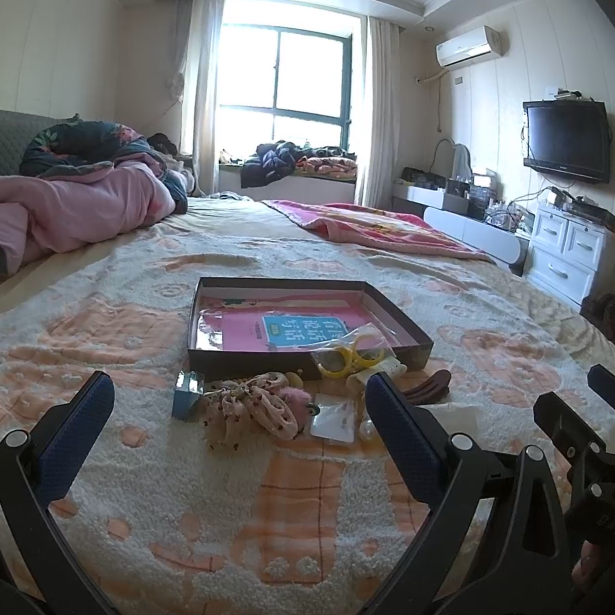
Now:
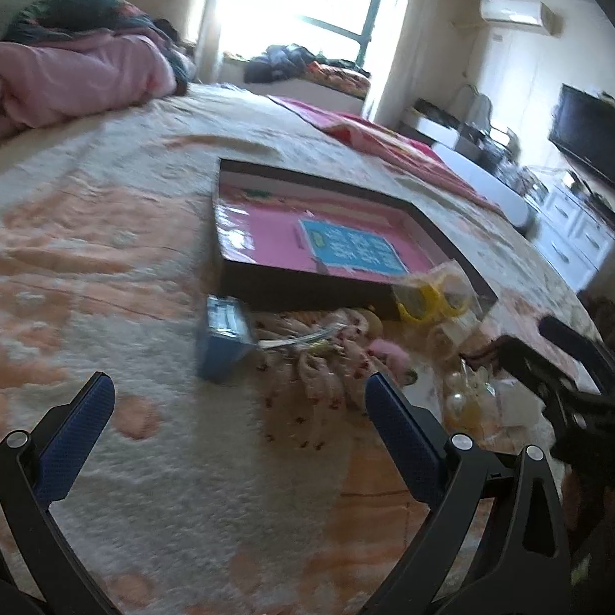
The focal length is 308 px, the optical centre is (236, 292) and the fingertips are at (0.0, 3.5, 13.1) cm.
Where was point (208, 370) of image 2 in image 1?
[176, 411]
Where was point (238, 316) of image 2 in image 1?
[194, 381]
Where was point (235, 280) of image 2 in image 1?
[198, 362]
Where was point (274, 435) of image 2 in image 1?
[213, 445]
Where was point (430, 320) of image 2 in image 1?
[346, 371]
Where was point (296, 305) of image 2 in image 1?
[241, 375]
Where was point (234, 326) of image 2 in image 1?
[191, 385]
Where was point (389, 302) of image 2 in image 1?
[311, 364]
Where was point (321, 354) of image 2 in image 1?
[237, 395]
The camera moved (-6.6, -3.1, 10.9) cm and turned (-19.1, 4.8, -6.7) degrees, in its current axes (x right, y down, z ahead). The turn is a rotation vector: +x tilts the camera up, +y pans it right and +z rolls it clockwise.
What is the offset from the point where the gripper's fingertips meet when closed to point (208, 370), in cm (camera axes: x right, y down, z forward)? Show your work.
In image 1: (176, 411)
Lens distortion: too large to triangulate
Depth by eye ≈ 15.6 cm
Right of the camera ≈ -1.5 cm
Down from the camera ≈ 4.1 cm
Offset = (right, down, depth) − fingertips = (-1.5, 4.1, 15.6) − (0.0, 3.5, 13.1) = (-1.5, 0.6, 2.5) cm
Between the fingers? no
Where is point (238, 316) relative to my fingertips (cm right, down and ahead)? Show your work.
In image 1: (194, 381)
Lens distortion: small
With the camera's turn undone = (194, 381) rotated by (19.1, -4.8, 6.7) degrees = (165, 270)
Parallax in x = 165 − 238 = -73 px
Pixels from centre = 165 − 236 = -71 px
Depth = (focal length × move right − pixels from centre × move ahead) / parallax = (308 × (-6.6) − (-71) × 10.9) / (-73) = (-2032.8 − (-773.9)) / (-73) = -1258.9 / (-73) = 17.2 cm
Right of the camera = (x − centre x) × depth / focal length = (238 − 236) × 17.2 / 308 = 0.1 cm
Down from the camera = (y − centre y) × depth / focal length = (316 − 292) × 17.2 / 308 = 1.3 cm
Offset = (right, down, depth) − fingertips = (0.1, 1.3, 17.2) − (0.0, 3.5, 13.1) = (0.1, -2.2, 4.1) cm
Between the fingers? no
